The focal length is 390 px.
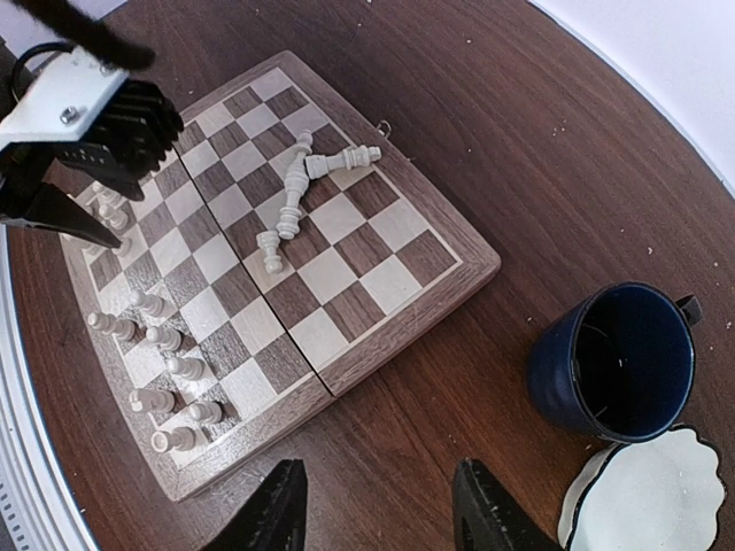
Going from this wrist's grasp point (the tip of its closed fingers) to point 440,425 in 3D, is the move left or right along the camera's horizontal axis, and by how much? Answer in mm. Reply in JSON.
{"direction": "right", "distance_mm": 43}

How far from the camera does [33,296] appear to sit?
0.962 feet

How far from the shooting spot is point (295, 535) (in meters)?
0.085

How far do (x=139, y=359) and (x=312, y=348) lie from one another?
0.437ft

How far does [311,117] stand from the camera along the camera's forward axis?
0.995 feet

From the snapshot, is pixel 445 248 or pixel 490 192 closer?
pixel 445 248

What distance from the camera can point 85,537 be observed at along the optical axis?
0.219 metres

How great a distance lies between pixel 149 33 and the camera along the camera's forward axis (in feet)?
1.353

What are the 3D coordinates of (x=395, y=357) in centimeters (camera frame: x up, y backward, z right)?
(-5.8, -26.3, 1.5)

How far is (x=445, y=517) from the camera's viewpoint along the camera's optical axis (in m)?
0.226

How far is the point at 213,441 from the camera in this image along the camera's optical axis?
0.225m

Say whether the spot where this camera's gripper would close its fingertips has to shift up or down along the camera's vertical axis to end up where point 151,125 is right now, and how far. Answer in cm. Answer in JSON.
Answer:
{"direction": "up", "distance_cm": 10.5}

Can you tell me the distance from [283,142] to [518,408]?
0.877 feet

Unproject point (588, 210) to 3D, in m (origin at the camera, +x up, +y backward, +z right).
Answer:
(0.052, -0.292, 0.181)

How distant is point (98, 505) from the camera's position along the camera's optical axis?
0.230m

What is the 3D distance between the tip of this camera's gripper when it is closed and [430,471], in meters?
0.169

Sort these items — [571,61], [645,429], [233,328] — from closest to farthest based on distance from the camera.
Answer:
[645,429]
[233,328]
[571,61]

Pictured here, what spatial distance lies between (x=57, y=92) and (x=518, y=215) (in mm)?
303

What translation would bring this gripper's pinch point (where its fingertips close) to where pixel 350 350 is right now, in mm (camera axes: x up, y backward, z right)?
(6, -149, -16)

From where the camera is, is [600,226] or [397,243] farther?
[600,226]

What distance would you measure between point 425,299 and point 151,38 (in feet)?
1.651

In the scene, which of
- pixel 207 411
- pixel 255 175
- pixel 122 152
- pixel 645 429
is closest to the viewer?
pixel 122 152

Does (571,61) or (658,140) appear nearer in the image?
(658,140)

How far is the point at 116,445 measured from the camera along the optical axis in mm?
247

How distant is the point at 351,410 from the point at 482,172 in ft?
0.693

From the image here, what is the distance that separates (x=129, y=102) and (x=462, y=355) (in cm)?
24.2

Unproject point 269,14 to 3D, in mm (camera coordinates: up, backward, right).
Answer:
(318, -397, -129)
